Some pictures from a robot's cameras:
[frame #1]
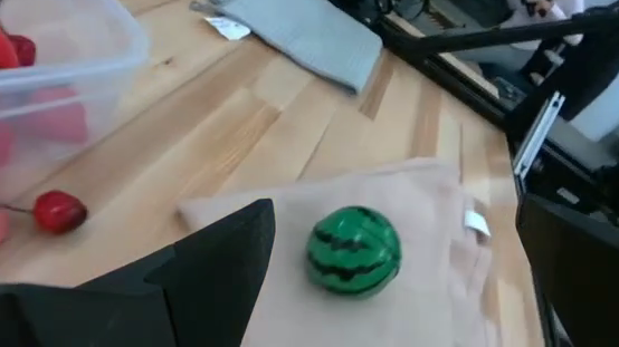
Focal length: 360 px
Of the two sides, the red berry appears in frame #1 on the left.
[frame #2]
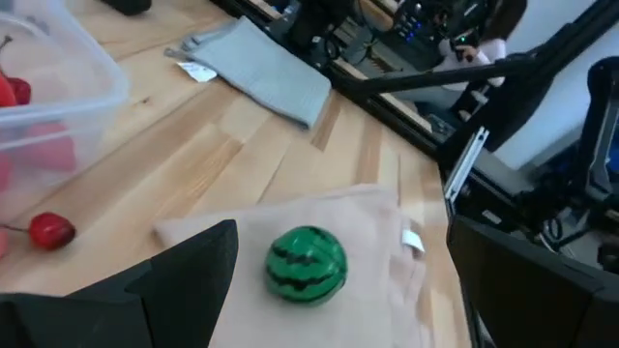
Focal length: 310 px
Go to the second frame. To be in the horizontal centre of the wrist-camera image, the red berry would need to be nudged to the right.
